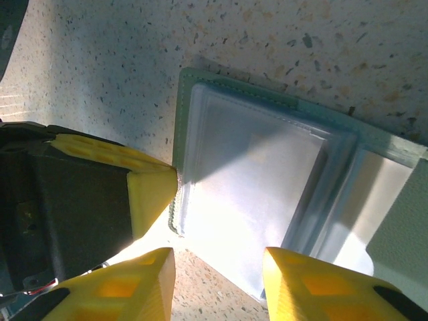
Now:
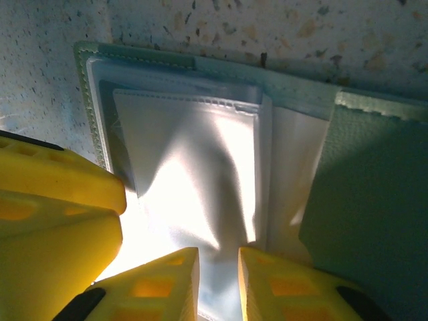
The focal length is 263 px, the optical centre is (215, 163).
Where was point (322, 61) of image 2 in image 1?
[400, 119]
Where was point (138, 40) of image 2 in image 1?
[236, 78]
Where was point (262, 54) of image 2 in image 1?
[351, 107]
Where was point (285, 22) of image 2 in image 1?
[374, 89]
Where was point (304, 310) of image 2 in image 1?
on the gripper
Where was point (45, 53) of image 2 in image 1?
[127, 71]
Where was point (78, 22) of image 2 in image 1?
[174, 54]
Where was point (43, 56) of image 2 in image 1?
[124, 74]
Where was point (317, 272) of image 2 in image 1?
on the gripper
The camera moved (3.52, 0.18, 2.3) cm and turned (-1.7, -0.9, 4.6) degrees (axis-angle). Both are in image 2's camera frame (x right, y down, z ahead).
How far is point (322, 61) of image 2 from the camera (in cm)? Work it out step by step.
Same point in image 1: (400, 119)
Lens distortion: small
Corrected for the turn = (400, 119) rotated by (1.7, 0.9, -4.6) degrees = (403, 95)
Disparity in x = 403 - 322 = 81 px
Pixels from centre = 403 - 215 = 188 px
Depth = (focal length * move right - pixels from centre * move ahead) / disparity = (263 * 3.52 - 188 * 2.3) / 81 = (925.76 - 432.4) / 81 = 493.36 / 81 = 6.1 cm
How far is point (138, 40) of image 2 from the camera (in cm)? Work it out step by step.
Same point in image 1: (236, 78)
Lens distortion: small
Corrected for the turn = (236, 78) rotated by (1.7, 0.9, -4.6) degrees = (233, 68)
Disparity in x = 233 - 138 = 95 px
Pixels from centre = 233 - 215 = 18 px
Depth = (focal length * move right - pixels from centre * move ahead) / disparity = (263 * 3.52 - 18 * 2.3) / 95 = (925.76 - 41.4) / 95 = 884.36 / 95 = 9.3 cm
